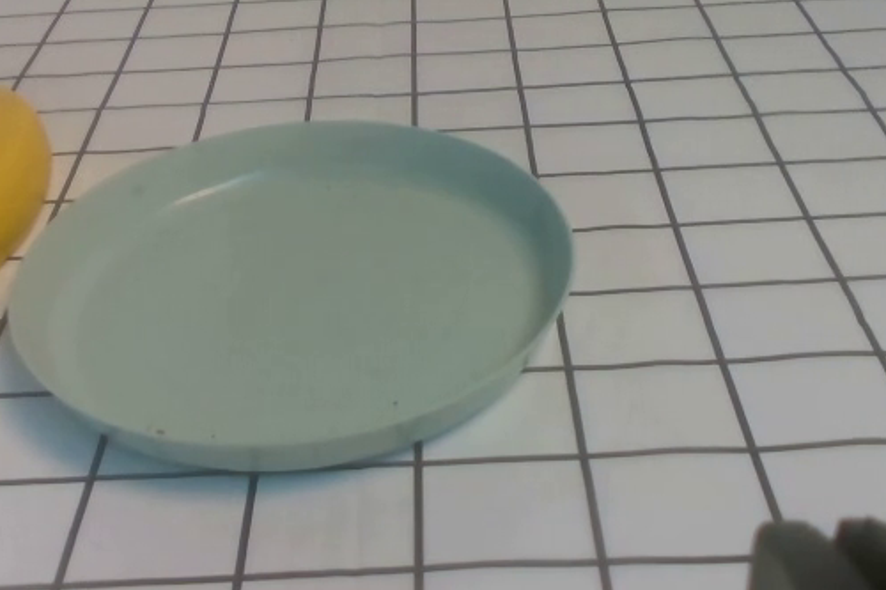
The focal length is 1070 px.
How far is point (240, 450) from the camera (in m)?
0.316
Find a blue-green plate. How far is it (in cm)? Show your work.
Pixel: (287, 284)
Edge pixels: (9, 331), (572, 264)
Size in the image = √((572 − 9)² + (331 − 264)²) = 567 px
True size ≈ 19.5 cm
Depth = focal length × true size ÷ size in the image = 1070 × 19.5 ÷ 567 = 36.8 cm
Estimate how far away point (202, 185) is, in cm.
44.9
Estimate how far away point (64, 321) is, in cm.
38.5
